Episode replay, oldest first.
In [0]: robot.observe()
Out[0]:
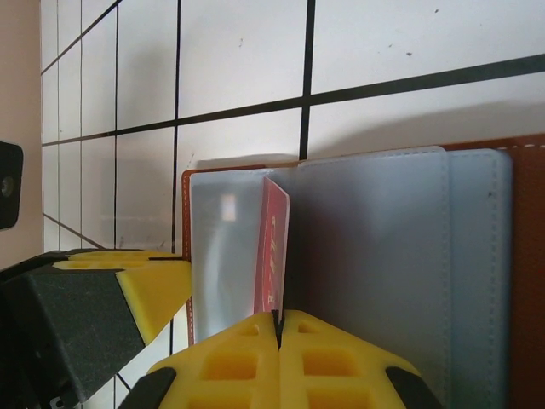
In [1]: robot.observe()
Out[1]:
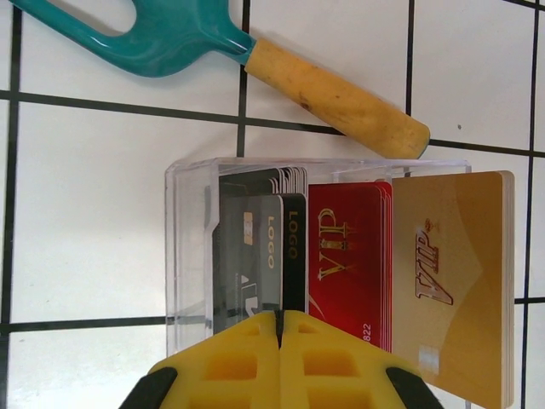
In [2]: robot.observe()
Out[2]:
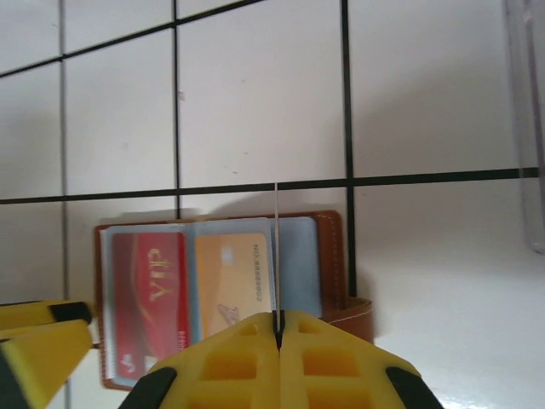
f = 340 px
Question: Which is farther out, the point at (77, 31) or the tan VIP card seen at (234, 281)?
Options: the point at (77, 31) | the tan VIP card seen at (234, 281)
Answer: the point at (77, 31)

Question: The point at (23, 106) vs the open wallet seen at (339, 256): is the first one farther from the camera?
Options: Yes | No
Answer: Yes

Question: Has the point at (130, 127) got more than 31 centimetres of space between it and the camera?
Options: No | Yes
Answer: No

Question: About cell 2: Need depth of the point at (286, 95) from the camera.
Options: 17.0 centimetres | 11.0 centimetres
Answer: 17.0 centimetres

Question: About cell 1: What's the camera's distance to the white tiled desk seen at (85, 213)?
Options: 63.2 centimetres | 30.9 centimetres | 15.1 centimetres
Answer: 15.1 centimetres

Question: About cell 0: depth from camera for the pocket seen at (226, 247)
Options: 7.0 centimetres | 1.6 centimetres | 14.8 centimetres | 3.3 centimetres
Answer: 14.8 centimetres

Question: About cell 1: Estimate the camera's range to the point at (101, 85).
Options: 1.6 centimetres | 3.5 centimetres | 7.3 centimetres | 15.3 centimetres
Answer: 15.3 centimetres

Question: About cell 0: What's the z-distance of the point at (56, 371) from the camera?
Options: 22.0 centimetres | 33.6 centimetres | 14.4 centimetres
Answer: 14.4 centimetres

